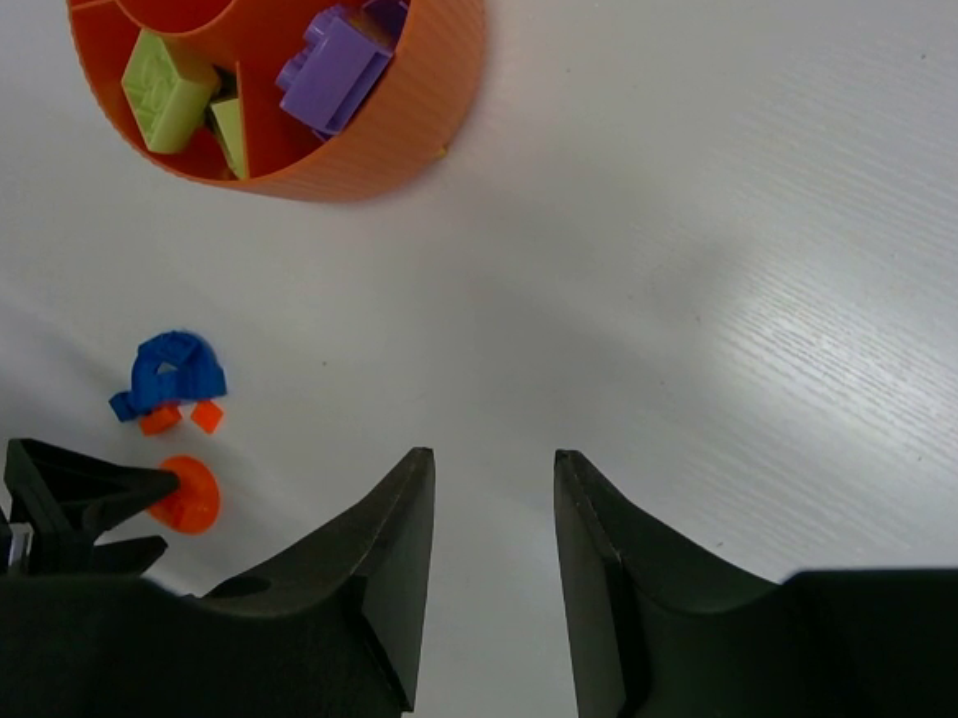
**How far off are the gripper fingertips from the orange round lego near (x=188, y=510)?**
roughly 294 mm

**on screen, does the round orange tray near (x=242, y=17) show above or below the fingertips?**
above

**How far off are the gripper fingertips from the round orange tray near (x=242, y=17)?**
roughly 167 mm

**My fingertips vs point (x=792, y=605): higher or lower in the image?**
higher

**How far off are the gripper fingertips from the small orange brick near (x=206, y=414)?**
roughly 270 mm

